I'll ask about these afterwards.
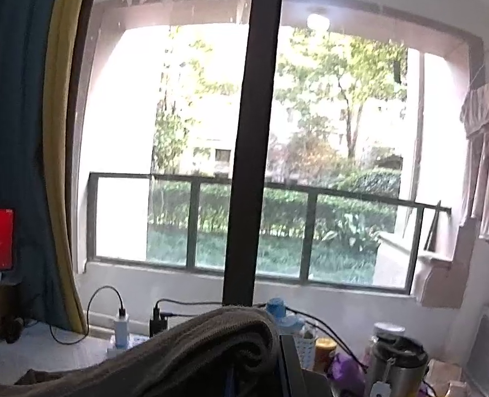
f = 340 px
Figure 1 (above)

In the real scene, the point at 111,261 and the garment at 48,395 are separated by 235 centimeters, point to point.
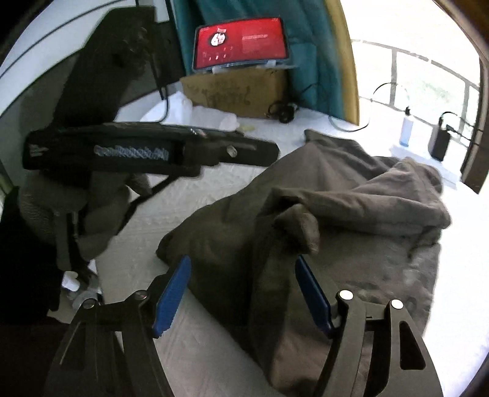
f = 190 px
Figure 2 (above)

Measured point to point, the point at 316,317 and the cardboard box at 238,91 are 47 centimeters apart.
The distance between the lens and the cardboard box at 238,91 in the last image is 39 centimeters.
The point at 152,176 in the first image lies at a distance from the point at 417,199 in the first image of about 173 centimeters.
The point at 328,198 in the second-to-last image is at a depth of 194 centimeters.
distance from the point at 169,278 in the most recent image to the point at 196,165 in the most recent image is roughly 6 centimeters
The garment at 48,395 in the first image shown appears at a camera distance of 10 centimeters.
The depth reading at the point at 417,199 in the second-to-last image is 202 centimeters.
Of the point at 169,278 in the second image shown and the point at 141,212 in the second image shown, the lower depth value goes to the point at 169,278 in the second image shown.
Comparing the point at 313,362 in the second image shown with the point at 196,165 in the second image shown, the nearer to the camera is the point at 196,165 in the second image shown.
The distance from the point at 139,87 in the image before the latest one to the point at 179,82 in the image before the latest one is 28 centimeters.
